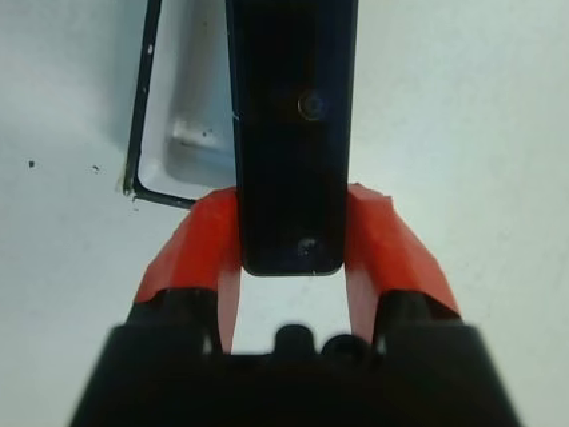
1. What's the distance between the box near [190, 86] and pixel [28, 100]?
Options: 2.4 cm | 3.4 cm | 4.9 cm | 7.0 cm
4.9 cm
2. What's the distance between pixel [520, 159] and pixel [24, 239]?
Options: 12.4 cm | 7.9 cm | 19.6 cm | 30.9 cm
19.6 cm
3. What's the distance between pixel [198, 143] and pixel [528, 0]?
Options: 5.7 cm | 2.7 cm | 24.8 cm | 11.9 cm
11.9 cm
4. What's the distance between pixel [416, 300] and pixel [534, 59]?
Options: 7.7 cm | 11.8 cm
11.8 cm
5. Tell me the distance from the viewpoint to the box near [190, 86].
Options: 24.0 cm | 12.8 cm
12.8 cm
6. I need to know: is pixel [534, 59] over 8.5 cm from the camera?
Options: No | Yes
Yes
